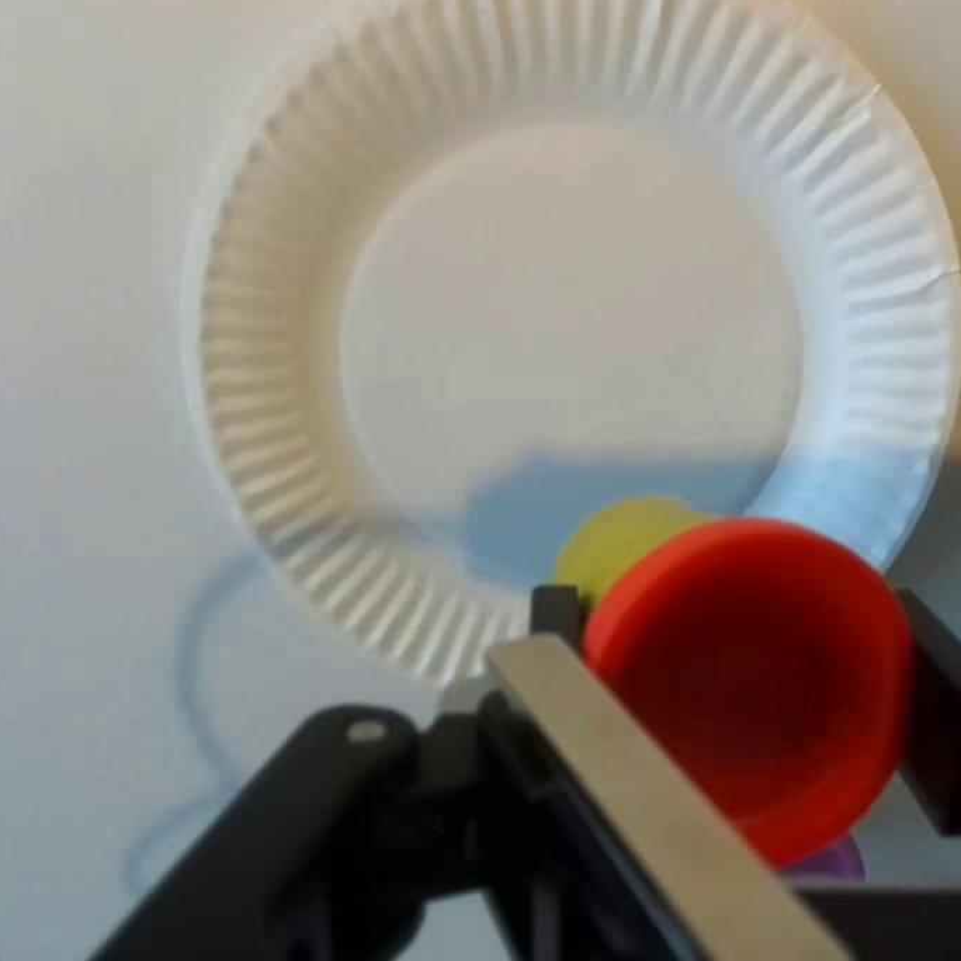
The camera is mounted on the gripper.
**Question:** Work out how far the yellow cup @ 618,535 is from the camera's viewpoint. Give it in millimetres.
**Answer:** 180 mm

